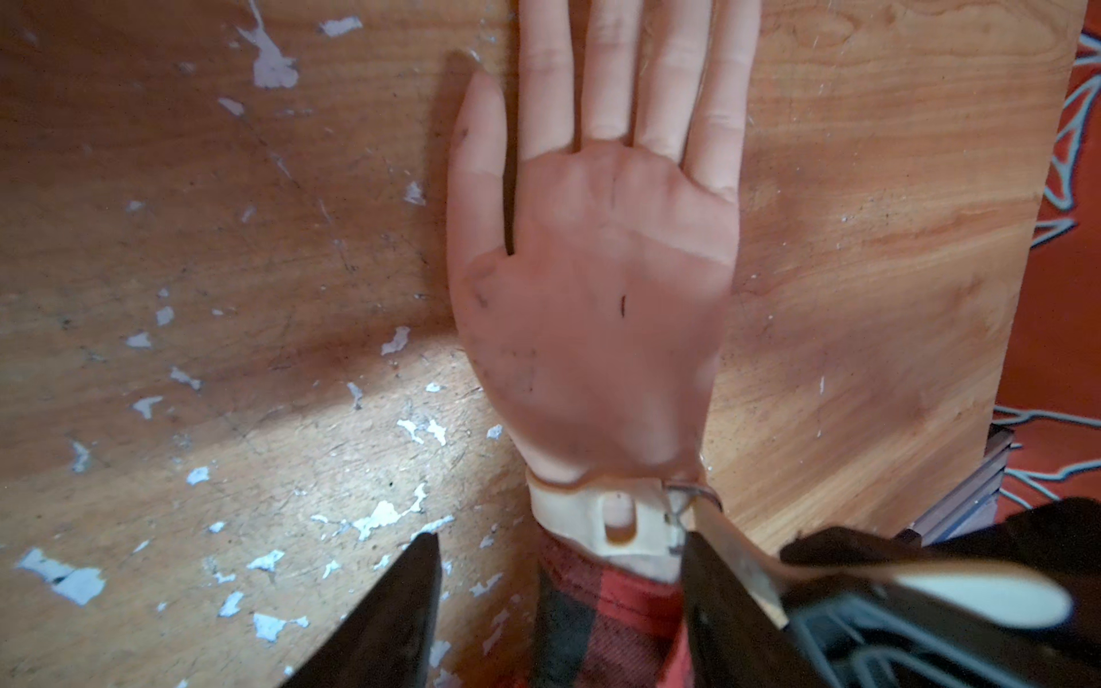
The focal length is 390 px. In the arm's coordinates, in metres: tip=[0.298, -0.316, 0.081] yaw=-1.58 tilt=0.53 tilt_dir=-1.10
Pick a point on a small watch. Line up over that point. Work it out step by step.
Small watch: pixel (619, 518)
Where the gripper would land: (482, 437)
Offset right in the image ≈ 0.029 m
Offset up in the image ≈ -0.011 m
Image right, in the arm's axes = (cos(yaw), sin(yaw)) = (cos(-1.58), sin(-1.58)) = (-0.009, -1.000)
Image up, in the arm's axes = (-sin(yaw), cos(yaw)) = (1.000, -0.009)
Move = offset right × image right + offset up × image up = 0.029 × (-0.009, -1.000) + (-0.011) × (1.000, -0.009) = (-0.011, -0.029) m
Target = tip + move = (0.298, -0.316) + (-0.011, -0.029) = (0.287, -0.345) m
Distance to move = √((-0.011)² + (-0.029)²) = 0.031 m
Lined up before moving (within 0.02 m)? 0.031 ≥ 0.02, so no
